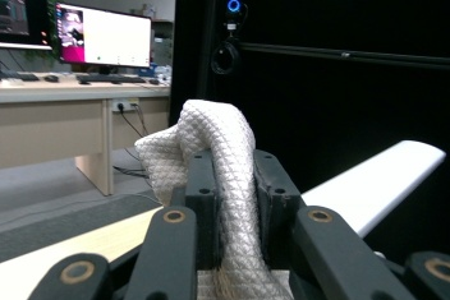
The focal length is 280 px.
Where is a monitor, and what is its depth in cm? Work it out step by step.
Pixel: (102, 35)
Edges: (57, 34), (150, 49)
Apparent size = √((150 − 57)² + (49 − 34)²) = 94 px
True size ≈ 59.5 cm
Depth = focal length × true size ÷ apparent size = 280 × 59.5 ÷ 94 = 177.2 cm
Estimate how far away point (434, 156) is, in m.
0.25
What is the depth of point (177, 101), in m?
1.64
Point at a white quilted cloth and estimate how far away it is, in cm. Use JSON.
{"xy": [248, 280], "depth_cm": 8.0}
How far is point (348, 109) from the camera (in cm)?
117.1
